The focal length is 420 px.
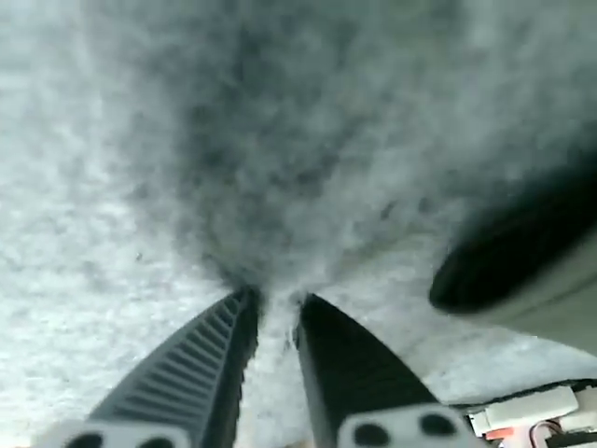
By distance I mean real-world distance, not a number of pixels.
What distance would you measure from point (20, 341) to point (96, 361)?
0.033m

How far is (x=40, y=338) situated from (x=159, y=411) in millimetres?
100

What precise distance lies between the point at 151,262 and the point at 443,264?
101 mm

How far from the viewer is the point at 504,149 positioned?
0.364 feet

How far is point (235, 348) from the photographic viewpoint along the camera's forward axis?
10.4cm

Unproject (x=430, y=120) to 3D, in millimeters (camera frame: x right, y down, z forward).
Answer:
(33, -24, 100)

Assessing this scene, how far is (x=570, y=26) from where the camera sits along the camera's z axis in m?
0.085

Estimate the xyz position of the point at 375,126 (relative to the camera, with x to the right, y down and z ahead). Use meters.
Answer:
(0.020, -0.022, 0.099)

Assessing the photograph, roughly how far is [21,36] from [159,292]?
8.9 cm

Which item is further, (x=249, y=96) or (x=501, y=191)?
(x=501, y=191)

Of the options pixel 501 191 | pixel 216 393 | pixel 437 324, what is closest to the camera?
pixel 216 393

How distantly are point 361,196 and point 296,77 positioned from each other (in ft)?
0.140

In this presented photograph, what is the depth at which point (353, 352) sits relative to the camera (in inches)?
3.98

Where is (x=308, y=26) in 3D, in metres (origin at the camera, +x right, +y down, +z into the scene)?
(0.003, -0.036, 0.079)

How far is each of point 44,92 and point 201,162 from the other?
34 mm

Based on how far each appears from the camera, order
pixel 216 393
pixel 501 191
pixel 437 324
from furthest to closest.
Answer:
pixel 437 324, pixel 501 191, pixel 216 393

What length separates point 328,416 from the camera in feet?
0.267

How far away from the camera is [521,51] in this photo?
8.9 cm

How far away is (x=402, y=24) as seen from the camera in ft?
0.266

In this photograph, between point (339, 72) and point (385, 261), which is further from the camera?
point (385, 261)

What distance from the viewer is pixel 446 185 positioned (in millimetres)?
119

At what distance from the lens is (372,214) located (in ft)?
0.410

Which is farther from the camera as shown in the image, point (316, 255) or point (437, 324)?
point (437, 324)
